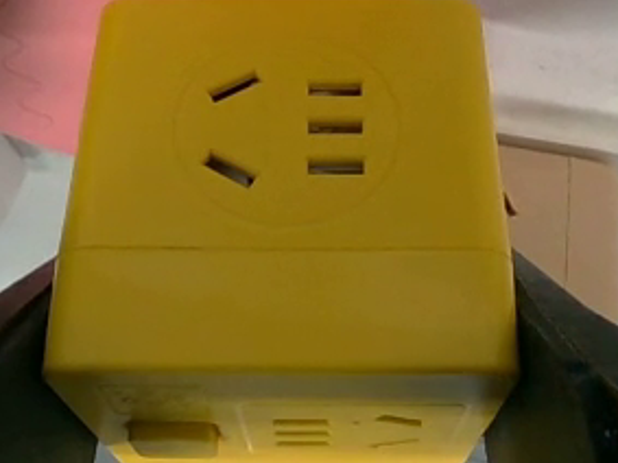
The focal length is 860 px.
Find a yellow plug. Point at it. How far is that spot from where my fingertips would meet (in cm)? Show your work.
Where the fingertips would meet: at (292, 251), depth ~ 14.9 cm
Yellow plug: at (284, 289), depth ~ 10.5 cm
Forward = object depth - fingertip depth = 10.5 - 14.9 = -4.4 cm
Right of the fingertips ~ 0.1 cm
Down from the fingertips ~ -0.1 cm
Total distance = sqrt(forward**2 + right**2 + down**2) = sqrt((-4.4)**2 + 0.1**2 + (-0.1)**2) = 4.4 cm
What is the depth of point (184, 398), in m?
0.108
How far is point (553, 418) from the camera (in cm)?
8.9
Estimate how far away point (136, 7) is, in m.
0.129
